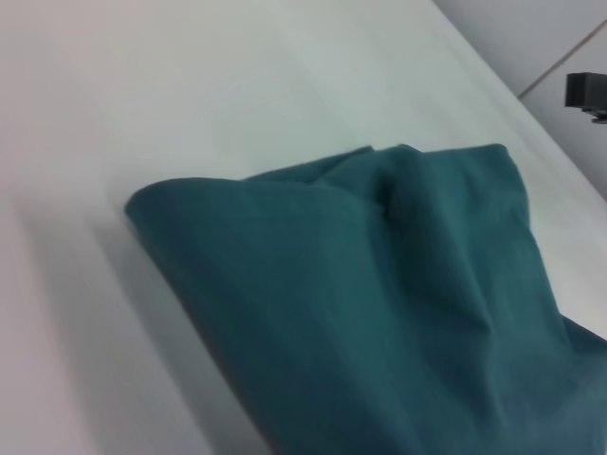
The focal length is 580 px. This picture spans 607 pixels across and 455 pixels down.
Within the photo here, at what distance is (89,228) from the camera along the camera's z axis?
9.46 inches

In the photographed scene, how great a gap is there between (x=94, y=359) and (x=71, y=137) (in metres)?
0.108

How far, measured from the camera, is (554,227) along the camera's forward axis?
566 millimetres

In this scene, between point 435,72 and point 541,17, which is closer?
point 435,72

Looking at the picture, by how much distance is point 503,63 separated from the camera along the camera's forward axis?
31.37 inches

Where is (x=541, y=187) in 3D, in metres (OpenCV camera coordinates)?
(0.256, -0.047, 0.612)

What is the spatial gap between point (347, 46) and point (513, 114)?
11.33 inches

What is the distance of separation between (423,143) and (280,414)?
0.321 metres

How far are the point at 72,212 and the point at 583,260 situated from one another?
48.9 centimetres

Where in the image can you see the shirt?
[379,302]

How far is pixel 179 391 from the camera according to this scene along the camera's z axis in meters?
0.221

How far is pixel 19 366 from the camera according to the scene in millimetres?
192

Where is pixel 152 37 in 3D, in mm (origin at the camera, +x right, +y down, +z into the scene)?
(-86, -116, 346)

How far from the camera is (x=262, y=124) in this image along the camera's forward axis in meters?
0.363

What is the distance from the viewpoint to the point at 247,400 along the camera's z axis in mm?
237

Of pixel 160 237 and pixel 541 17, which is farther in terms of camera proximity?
pixel 541 17

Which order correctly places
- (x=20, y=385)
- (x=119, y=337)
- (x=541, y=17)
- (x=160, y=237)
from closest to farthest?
(x=20, y=385)
(x=119, y=337)
(x=160, y=237)
(x=541, y=17)

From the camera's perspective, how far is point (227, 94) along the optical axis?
1.180 ft
